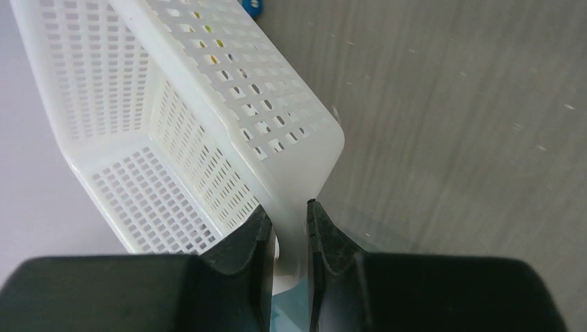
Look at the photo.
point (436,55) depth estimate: 0.269 metres.
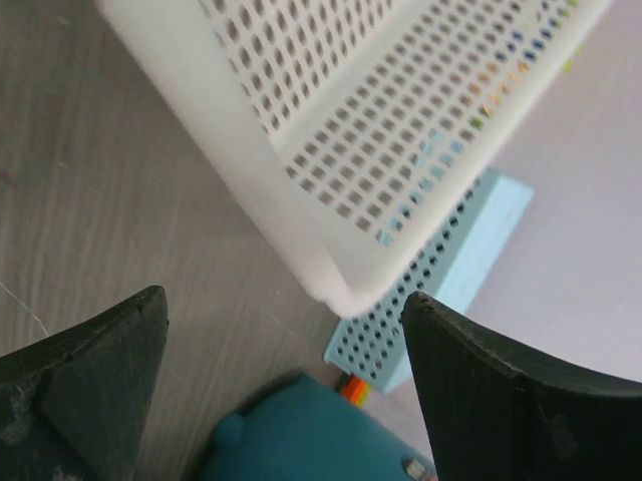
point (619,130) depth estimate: 0.559 metres.
